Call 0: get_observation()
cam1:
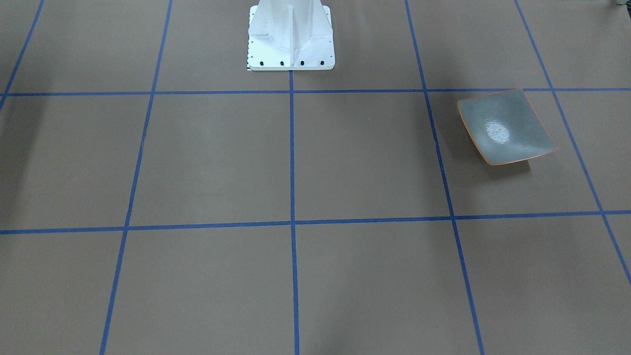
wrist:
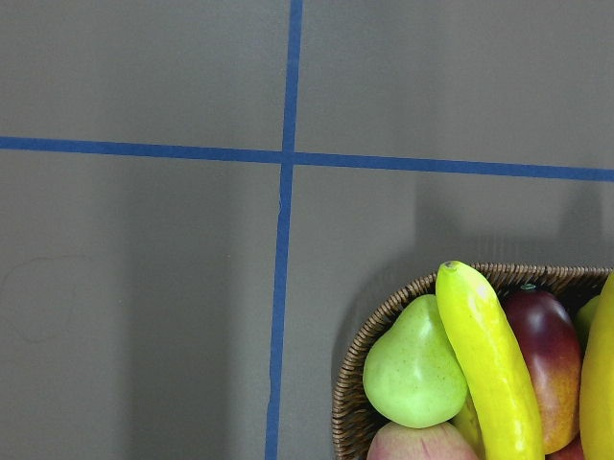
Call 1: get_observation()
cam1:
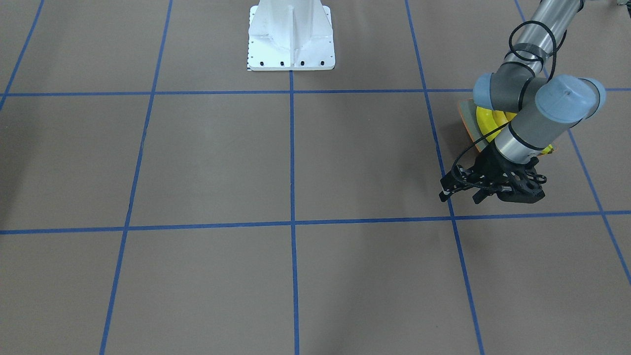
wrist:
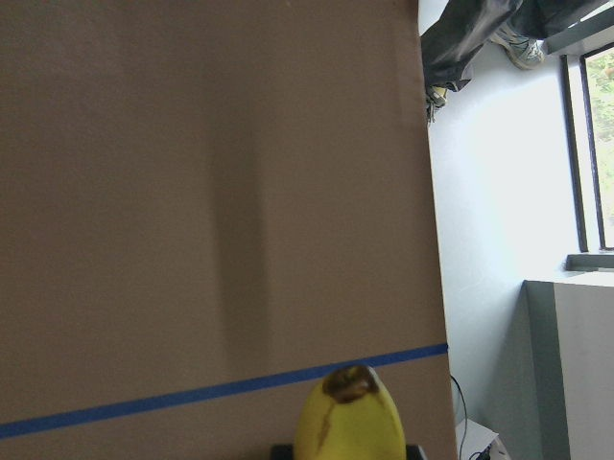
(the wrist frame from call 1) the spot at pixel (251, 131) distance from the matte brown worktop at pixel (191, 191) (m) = 0.07
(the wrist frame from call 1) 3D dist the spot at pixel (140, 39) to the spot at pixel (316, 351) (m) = 0.29
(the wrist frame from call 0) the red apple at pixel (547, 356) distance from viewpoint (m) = 0.31
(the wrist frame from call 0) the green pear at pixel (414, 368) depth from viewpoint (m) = 0.30
